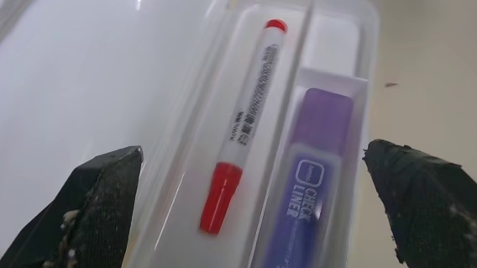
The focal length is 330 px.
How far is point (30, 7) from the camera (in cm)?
15.0
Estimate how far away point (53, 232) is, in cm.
6.2
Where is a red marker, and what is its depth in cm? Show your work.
Location: (244, 118)
Opposite edges: (231, 122), (255, 130)
Size in pixels = √((255 - 231)² + (130 - 122)²) = 25 px
Actual size ≈ 1.4 cm
Depth = focal length × actual size / size in pixels = 330 × 1.4 / 25 = 18.5 cm
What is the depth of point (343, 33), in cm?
20.8
